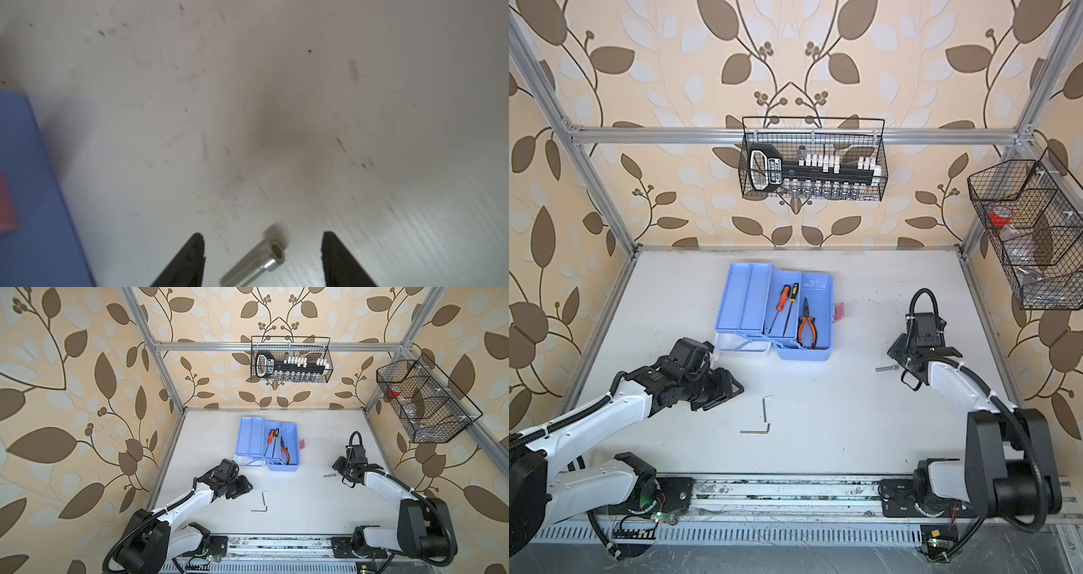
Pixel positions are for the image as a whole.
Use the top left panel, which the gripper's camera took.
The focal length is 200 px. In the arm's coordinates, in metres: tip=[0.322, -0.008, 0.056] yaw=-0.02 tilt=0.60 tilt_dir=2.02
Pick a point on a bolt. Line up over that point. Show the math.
Bolt: at (253, 269)
Spot straight below the gripper: (280, 211)
Offset right in the picture: about -0.020 m
Offset up in the picture: about -0.040 m
Picture right, in the arm's axes = (cos(yaw), sin(yaw)) = (cos(-0.02), sin(-0.02)) = (1.000, -0.020)
Picture up, in the arm's axes = (-sin(yaw), cos(yaw)) = (0.020, 1.000)
Move = offset right * picture right + offset up * picture up = -0.020 * (1.000, -0.020) + (-0.040) * (0.020, 1.000) = (-0.021, -0.040) m
New position = tip + move = (0.322, -0.008) + (-0.021, -0.040) = (0.301, -0.048) m
Length of the move = sqrt((-0.021)^2 + (-0.040)^2) = 0.045 m
Already lined up (within 0.02 m)? 0.045 >= 0.02, so no
